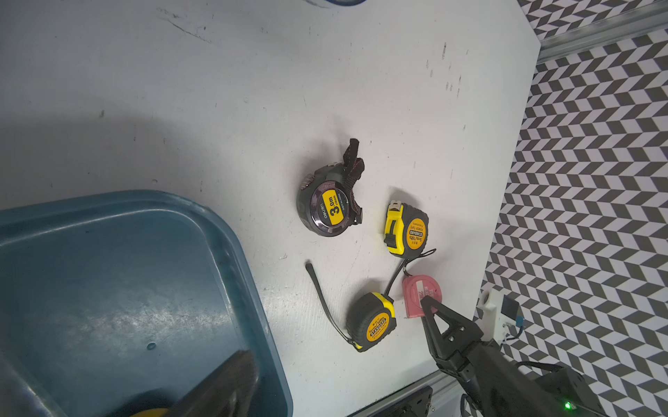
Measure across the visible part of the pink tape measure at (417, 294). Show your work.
Real span ≈ 6.4 cm
Endpoints: (404, 297), (440, 291)
Apparent span = √((440 - 404)² + (297 - 291)²) = 36 px
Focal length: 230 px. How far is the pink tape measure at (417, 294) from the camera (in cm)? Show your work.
Depth = focal length × real span / apparent span = 230 × 6.4 / 36 = 40.9 cm
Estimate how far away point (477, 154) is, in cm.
50.3
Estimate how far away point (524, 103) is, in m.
0.599
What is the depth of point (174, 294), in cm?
20.7
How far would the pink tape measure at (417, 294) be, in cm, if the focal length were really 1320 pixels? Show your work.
Depth = focal length × real span / apparent span = 1320 × 6.4 / 36 = 234.7 cm
